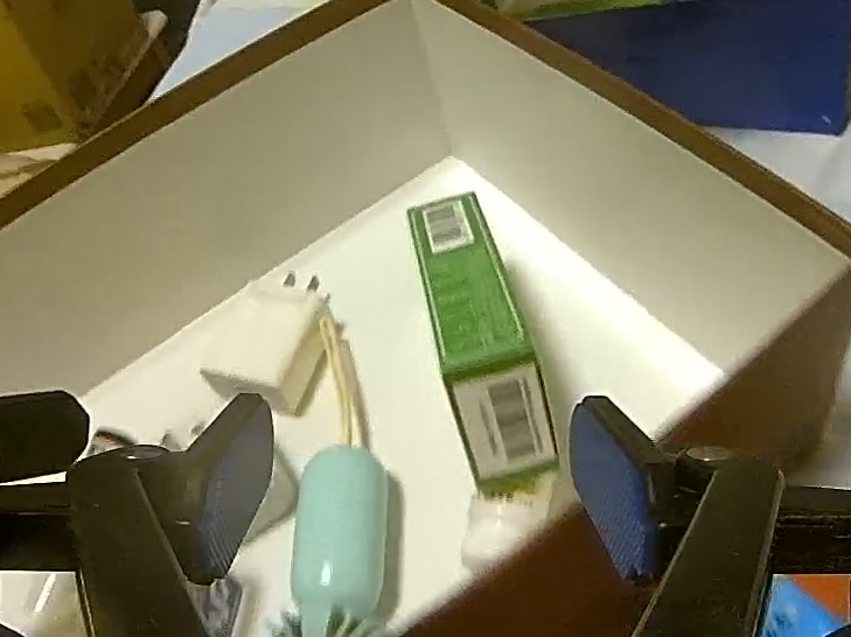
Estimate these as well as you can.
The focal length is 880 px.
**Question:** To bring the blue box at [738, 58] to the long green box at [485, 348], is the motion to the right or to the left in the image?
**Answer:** left

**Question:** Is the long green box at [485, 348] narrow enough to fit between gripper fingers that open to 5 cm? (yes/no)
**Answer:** yes

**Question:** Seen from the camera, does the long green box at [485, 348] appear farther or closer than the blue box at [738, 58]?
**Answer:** closer

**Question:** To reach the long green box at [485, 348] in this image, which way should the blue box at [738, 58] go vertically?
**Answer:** down

